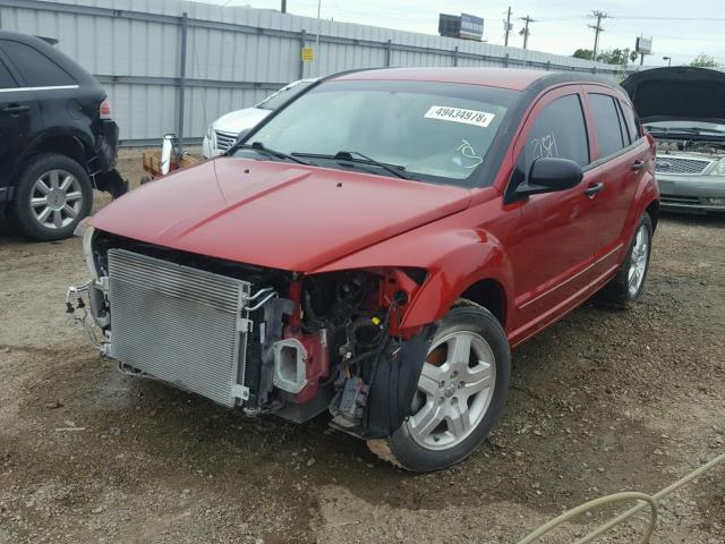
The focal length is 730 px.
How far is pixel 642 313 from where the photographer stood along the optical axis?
562cm

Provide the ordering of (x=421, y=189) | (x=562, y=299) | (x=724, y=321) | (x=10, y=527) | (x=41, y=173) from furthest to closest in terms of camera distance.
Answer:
(x=41, y=173), (x=724, y=321), (x=562, y=299), (x=421, y=189), (x=10, y=527)

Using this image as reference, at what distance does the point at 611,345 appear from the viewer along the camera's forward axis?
4934 mm

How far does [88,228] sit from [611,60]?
242 feet

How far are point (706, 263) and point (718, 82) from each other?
10.8ft

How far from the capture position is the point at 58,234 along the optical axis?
689cm

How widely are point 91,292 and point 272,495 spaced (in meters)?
1.26

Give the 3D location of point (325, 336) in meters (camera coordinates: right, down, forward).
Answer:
(-0.14, 0.25, 2.82)

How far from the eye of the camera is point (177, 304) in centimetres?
298

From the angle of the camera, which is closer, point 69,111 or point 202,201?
point 202,201

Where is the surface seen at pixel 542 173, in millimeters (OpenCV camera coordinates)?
(864, -472, 3496)

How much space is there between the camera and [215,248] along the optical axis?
2795 mm

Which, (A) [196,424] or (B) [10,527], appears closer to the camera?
(B) [10,527]

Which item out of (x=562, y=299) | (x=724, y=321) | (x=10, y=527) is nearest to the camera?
(x=10, y=527)

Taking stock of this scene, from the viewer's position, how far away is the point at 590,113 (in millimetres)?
4570

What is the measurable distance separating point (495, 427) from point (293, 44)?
13047mm

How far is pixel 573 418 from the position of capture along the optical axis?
3828 mm

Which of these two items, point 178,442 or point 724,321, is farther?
point 724,321

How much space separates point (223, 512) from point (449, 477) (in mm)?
981

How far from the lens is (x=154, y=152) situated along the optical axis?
7.53 m

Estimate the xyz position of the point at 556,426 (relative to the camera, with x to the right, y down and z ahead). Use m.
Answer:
(1.00, 0.79, 3.73)

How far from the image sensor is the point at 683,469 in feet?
11.0

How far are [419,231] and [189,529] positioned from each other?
1477mm
